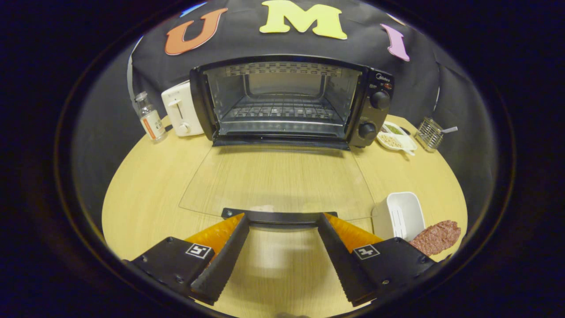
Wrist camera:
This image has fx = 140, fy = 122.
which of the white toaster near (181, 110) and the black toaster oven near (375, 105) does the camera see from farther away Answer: white toaster
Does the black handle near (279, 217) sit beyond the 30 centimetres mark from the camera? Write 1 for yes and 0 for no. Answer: 0
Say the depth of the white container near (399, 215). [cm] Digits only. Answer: 15.0
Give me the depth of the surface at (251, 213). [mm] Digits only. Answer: 153
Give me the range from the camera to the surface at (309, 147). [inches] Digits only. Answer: 11.1
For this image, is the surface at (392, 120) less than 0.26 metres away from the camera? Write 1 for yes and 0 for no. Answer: 0
